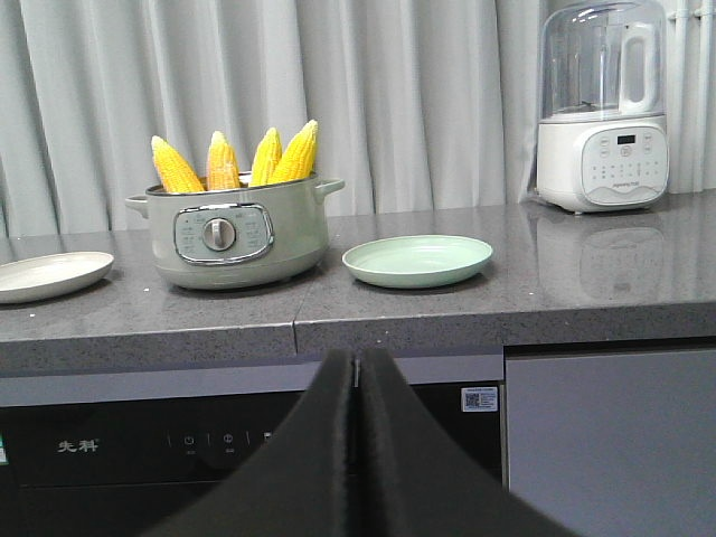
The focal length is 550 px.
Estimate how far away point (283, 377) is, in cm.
63.9
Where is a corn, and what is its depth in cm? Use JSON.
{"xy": [219, 165], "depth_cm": 85.5}
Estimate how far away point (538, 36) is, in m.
1.124
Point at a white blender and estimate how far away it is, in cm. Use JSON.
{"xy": [603, 106], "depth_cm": 101.8}
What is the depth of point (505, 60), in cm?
115.4
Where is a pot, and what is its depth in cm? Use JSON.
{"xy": [229, 234], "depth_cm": 67.9}
